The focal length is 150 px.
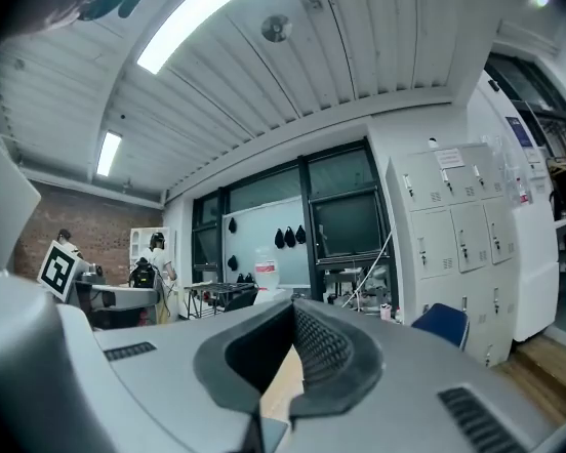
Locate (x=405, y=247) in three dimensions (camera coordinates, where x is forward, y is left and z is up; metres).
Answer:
(0.954, -0.913, -0.161)

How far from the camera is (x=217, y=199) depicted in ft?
9.634

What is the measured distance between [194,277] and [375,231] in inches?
141.16

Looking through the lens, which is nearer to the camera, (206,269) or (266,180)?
(266,180)

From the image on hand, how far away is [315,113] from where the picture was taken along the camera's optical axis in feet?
5.611

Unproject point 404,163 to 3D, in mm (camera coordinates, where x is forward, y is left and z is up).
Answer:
(876, -867, 458)

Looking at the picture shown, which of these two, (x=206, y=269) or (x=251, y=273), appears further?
(x=206, y=269)

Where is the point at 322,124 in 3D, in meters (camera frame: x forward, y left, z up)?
(1.673, -0.471, 1.270)

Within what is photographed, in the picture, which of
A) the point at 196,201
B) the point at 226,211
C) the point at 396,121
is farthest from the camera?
the point at 196,201

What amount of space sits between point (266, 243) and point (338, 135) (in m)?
1.810

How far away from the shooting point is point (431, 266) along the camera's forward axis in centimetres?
72.6

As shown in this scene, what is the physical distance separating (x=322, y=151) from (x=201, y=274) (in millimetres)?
3306

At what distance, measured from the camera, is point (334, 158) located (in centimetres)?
204.6

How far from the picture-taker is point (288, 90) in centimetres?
139.2

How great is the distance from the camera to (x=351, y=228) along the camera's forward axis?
73.11 inches

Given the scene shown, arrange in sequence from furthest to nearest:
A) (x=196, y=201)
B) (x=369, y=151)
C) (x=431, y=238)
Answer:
1. (x=196, y=201)
2. (x=369, y=151)
3. (x=431, y=238)

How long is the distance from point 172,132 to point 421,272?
3.127 m

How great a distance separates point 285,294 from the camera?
1651 mm

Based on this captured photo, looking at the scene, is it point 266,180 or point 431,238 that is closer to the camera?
point 431,238

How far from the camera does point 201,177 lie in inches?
108.81

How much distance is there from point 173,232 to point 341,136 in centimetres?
369.6

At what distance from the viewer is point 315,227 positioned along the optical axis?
194.0 cm

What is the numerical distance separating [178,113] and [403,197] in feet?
8.281
